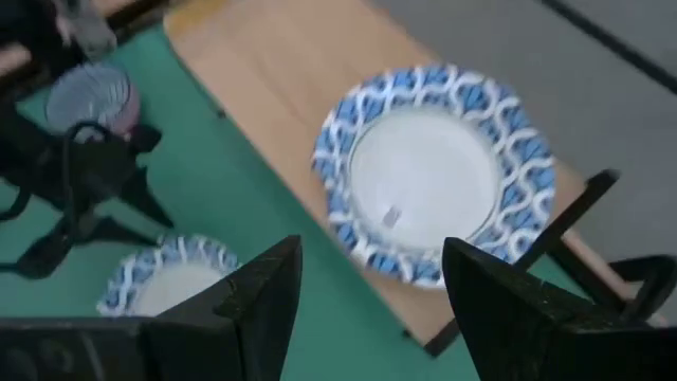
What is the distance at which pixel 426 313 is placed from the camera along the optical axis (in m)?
0.266

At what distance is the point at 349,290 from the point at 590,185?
0.271m

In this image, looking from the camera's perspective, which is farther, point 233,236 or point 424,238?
point 233,236

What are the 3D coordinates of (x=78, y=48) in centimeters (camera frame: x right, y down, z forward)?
(-42.6, -23.4, 55.2)

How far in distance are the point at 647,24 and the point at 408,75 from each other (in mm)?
1915

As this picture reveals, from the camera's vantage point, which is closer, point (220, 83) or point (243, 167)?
point (220, 83)

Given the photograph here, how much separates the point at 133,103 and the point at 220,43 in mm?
210

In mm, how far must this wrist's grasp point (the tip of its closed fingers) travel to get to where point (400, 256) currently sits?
167

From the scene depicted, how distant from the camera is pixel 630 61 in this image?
4.791ft

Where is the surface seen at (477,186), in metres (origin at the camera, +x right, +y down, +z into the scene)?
(0.110, -0.004, 0.275)

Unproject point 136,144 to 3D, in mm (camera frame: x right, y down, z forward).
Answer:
(-221, -52, 370)

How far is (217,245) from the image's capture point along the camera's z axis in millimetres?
439

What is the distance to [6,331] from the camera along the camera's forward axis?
0.114 ft

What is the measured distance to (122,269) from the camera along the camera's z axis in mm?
427

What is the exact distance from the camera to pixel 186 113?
0.513m

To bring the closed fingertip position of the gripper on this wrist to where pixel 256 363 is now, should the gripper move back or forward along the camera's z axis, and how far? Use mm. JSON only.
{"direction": "back", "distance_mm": 42}

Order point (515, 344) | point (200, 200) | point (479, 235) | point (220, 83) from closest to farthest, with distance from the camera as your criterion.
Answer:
point (515, 344)
point (479, 235)
point (220, 83)
point (200, 200)

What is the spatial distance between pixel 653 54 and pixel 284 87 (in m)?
1.856

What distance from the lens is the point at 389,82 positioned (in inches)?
10.83

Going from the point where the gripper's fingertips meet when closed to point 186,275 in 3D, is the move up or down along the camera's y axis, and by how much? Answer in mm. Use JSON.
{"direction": "down", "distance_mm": 86}

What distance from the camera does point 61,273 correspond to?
44.6 centimetres

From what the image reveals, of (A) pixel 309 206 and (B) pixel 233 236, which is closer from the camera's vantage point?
(A) pixel 309 206

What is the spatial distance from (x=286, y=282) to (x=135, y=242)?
37.6cm

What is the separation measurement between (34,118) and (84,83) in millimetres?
116

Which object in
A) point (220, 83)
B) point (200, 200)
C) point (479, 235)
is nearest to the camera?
point (479, 235)

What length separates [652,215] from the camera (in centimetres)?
124.2

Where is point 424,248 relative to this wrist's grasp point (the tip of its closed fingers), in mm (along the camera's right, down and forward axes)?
(57, 27, 169)
